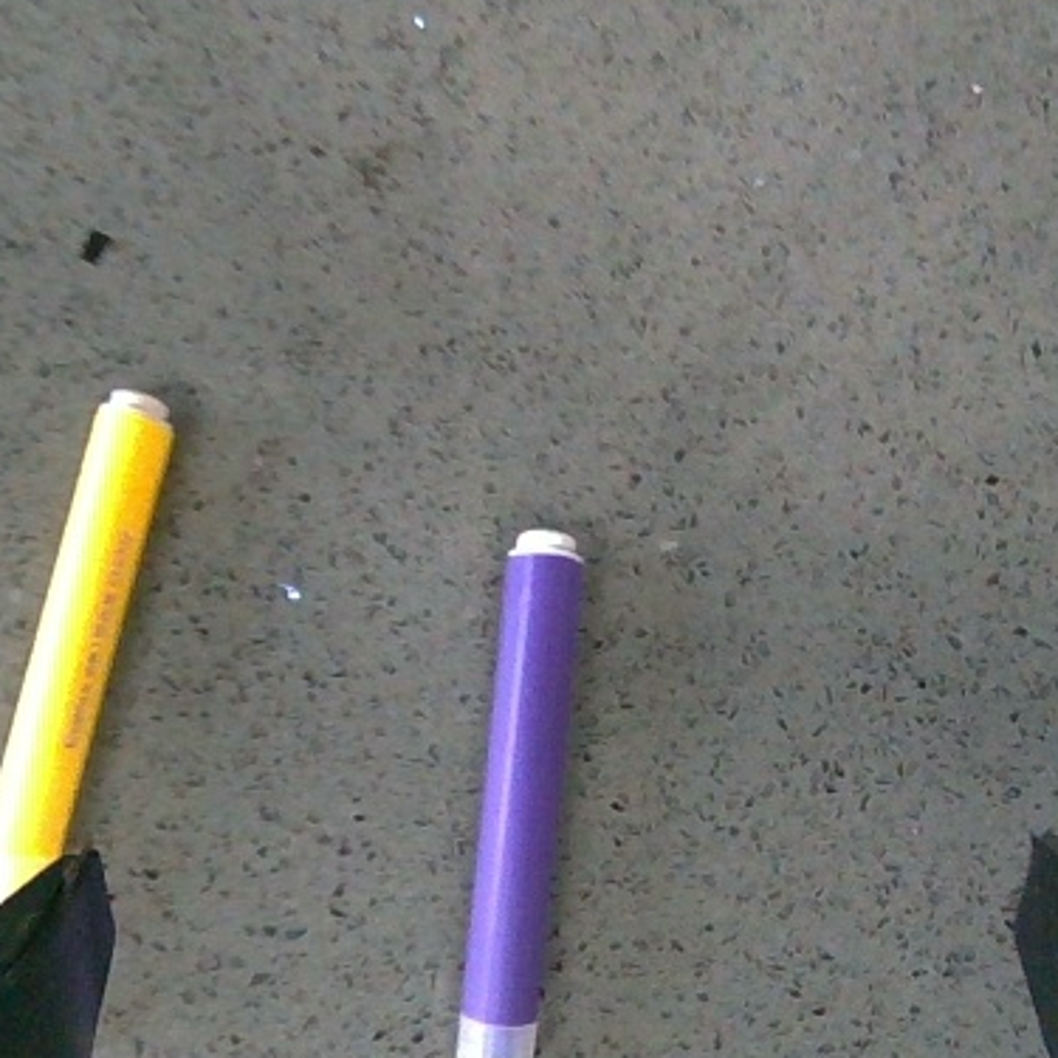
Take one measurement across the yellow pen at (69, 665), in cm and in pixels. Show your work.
Physical size ~ 1.7 cm
Edges: (28, 654), (110, 676)
Size in pixels = sqrt((110 - 28)**2 + (676 - 654)**2) = 85 px
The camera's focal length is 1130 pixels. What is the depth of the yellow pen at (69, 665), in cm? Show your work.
Distance from the camera = focal length * physical size / size in pixels = 1130 * 1.7 / 85 = 22.6 cm
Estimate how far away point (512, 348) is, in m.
0.24
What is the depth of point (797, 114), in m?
0.25
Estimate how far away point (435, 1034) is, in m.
0.23
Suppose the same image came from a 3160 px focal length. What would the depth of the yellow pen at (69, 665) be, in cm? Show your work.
Distance from the camera = focal length * physical size / size in pixels = 3160 * 1.7 / 85 = 63.2 cm
